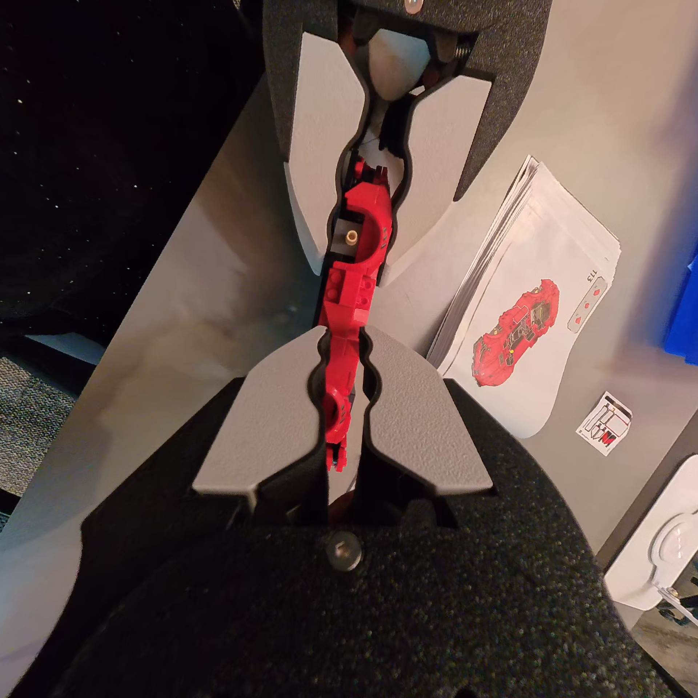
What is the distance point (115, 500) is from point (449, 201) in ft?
0.499

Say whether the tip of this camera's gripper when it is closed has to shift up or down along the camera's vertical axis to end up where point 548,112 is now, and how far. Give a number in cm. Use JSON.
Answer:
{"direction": "up", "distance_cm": 16.8}

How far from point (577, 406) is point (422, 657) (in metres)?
0.344

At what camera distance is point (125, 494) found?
0.061 metres

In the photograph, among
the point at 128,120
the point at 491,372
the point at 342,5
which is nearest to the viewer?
the point at 342,5

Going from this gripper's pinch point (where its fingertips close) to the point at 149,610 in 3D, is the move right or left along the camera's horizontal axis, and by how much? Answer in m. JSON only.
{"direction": "left", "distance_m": 0.028}

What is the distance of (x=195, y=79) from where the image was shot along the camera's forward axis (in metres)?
0.169

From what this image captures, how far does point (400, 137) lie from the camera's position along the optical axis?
14.0cm

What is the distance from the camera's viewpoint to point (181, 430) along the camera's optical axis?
0.076 meters

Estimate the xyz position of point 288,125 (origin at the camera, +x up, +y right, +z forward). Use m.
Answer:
(0.090, -0.024, 0.117)

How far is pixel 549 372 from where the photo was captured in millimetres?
260

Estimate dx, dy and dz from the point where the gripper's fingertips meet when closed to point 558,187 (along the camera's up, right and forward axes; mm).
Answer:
(120, 169, 90)

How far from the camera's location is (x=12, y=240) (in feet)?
0.535

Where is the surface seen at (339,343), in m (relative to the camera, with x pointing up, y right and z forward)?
(0.003, -0.005, 0.146)

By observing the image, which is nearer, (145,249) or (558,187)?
(145,249)

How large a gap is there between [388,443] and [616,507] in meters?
0.459

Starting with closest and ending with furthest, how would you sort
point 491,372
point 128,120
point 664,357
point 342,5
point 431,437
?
point 431,437, point 342,5, point 128,120, point 491,372, point 664,357

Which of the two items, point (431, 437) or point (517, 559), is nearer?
point (517, 559)

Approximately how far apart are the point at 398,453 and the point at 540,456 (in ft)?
1.009

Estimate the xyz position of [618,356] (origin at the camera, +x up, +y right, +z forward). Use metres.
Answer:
(-0.008, 0.275, 0.299)

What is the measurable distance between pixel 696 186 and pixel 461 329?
283 mm

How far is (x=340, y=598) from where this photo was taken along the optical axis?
0.045m

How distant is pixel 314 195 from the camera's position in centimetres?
13.2

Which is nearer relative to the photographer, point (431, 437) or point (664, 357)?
point (431, 437)

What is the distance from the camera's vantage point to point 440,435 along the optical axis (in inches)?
2.99

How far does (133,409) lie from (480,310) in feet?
0.830

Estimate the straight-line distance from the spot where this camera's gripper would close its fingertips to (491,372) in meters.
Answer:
0.149
